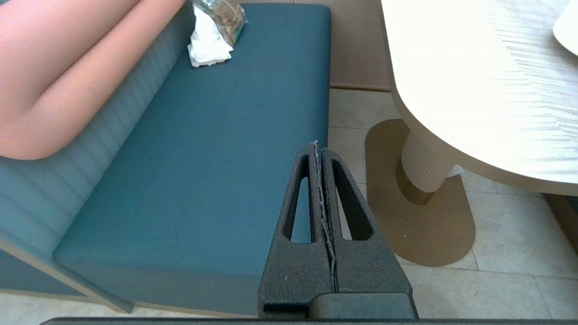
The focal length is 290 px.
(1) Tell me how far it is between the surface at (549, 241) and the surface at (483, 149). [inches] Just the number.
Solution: 40.4
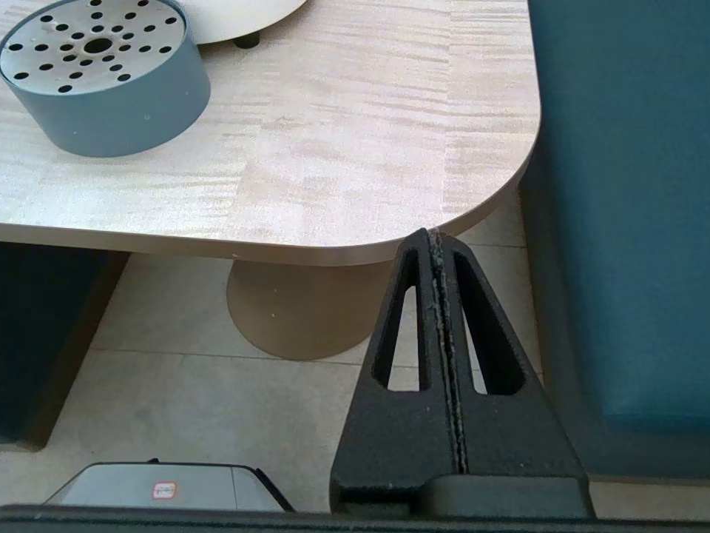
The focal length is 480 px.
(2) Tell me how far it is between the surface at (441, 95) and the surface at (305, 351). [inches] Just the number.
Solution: 29.4
